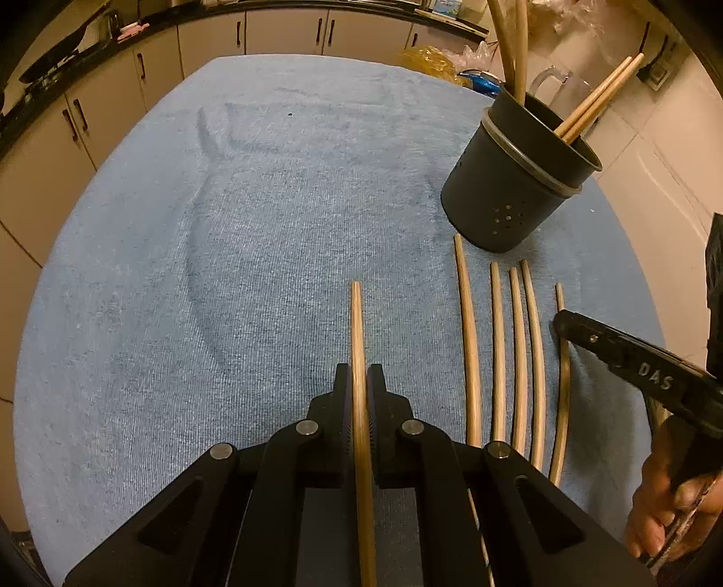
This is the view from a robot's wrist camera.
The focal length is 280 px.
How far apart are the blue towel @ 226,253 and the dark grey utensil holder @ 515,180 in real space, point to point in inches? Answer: around 6.6 in
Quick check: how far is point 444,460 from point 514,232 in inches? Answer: around 6.1 in
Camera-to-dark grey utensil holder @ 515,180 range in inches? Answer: around 5.1 in
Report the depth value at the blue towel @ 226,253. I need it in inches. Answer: around 5.6 in
